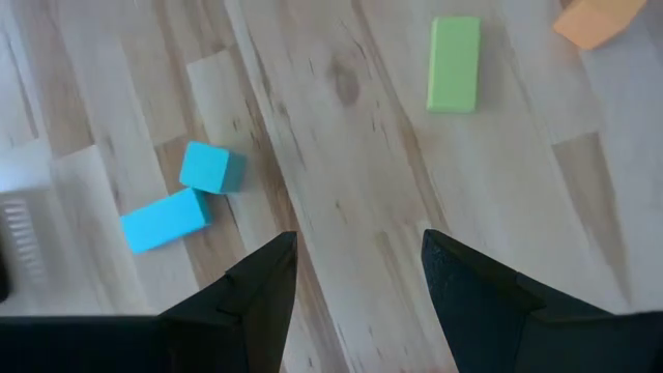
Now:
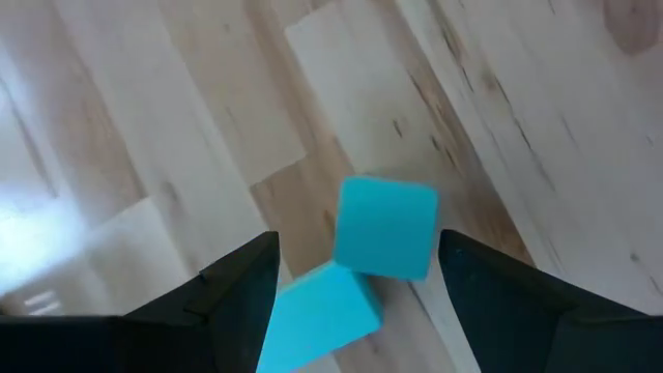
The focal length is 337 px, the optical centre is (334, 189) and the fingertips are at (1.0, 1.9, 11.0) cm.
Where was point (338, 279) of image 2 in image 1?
[187, 194]
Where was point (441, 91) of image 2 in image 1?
[258, 110]
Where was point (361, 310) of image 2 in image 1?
[196, 211]
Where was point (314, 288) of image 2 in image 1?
[175, 198]
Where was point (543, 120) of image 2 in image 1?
[304, 132]
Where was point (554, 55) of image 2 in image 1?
[313, 101]
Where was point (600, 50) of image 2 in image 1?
[332, 102]
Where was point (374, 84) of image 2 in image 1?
[226, 100]
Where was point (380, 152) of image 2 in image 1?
[225, 136]
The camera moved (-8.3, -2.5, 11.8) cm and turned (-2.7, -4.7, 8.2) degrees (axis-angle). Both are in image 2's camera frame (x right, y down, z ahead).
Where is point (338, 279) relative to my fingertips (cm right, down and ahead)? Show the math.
Same point in image 1: (187, 194)
Lens distortion: small
With the camera's turn undone = (187, 194) rotated by (2.7, 4.7, -8.2) degrees = (220, 197)
Parallax in x = 220 - 338 = -118 px
Pixels from centre = 220 - 334 = -114 px
Depth = (focal length × move right - pixels from centre × move ahead) / parallax = (337 × (-8.3) - (-114) × 11.8) / (-118) = (-2797.1 - (-1345.2)) / (-118) = -1451.9 / (-118) = 12.3 cm
Right of the camera = (x - centre x) × depth / focal length = (338 - 334) × 12.3 / 337 = 0.1 cm
Down from the camera = (y - centre y) × depth / focal length = (279 - 189) × 12.3 / 337 = 3.3 cm
From the fingertips = (right, down, depth) - fingertips = (0.1, 3.3, 12.3) - (1.0, 1.9, 11.0) = (-0.9, 1.4, 1.3) cm
Would closing now pinch that exact spot? maybe
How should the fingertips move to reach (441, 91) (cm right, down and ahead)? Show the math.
Same point in image 1: (258, 110)
Lens distortion: small
With the camera's turn undone = (258, 110) rotated by (2.7, 4.7, -8.2) degrees = (274, 104)
Parallax in x = 274 - 441 = -167 px
Pixels from centre = 274 - 334 = -60 px
Depth = (focal length × move right - pixels from centre × move ahead) / parallax = (337 × (-8.3) - (-60) × 11.8) / (-167) = (-2797.1 - (-708)) / (-167) = -2089.1 / (-167) = 12.5 cm
Right of the camera = (x - centre x) × depth / focal length = (441 - 334) × 12.5 / 337 = 4.0 cm
Down from the camera = (y - centre y) × depth / focal length = (91 - 189) × 12.5 / 337 = -3.6 cm
From the fingertips = (right, down, depth) - fingertips = (4.0, -3.6, 12.5) - (1.0, 1.9, 11.0) = (3.0, -5.5, 1.5) cm
Would closing now pinch that exact spot? no
